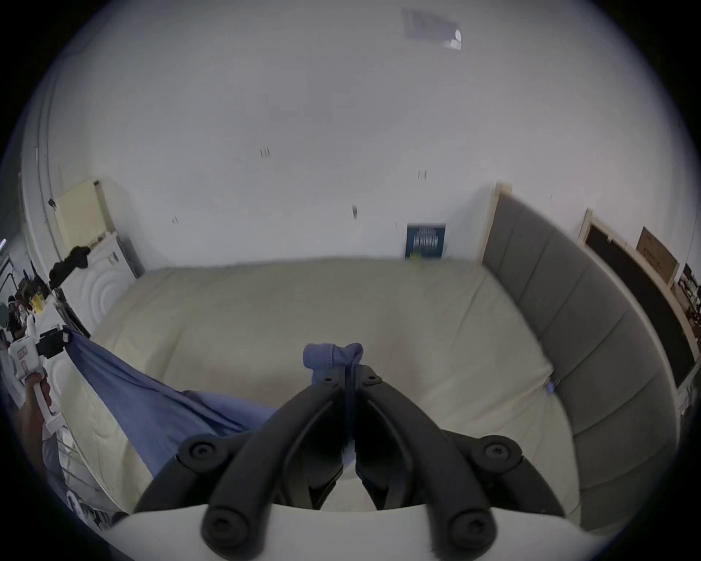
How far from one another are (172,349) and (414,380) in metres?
0.75

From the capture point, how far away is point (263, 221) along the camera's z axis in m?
0.85

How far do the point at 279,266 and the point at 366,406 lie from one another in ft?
2.78

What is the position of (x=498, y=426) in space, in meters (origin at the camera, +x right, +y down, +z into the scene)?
(0.318, 0.315, 0.298)

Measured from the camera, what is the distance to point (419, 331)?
21.41 inches

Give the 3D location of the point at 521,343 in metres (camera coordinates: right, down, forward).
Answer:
(0.469, 0.173, 0.426)

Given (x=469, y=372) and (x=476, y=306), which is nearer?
(x=469, y=372)

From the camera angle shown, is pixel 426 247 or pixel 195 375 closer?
pixel 195 375

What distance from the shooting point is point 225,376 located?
1.483 ft

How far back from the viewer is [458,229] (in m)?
0.84

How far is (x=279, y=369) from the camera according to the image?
0.48 meters

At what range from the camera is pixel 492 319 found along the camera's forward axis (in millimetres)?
526

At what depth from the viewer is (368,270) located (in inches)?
31.43

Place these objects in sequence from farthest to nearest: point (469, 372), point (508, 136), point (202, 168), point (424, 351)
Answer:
point (202, 168) → point (508, 136) → point (424, 351) → point (469, 372)

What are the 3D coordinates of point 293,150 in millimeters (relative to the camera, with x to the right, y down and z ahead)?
(-217, -498, 673)

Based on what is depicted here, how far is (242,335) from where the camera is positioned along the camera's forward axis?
566 mm

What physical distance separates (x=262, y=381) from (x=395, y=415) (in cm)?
49.5

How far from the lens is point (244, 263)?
98.6cm

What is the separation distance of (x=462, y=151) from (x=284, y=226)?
31.94 inches

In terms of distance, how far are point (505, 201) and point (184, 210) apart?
1.45m

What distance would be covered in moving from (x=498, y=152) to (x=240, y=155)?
106.6 cm

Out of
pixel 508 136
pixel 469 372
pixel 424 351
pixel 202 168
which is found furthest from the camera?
pixel 202 168
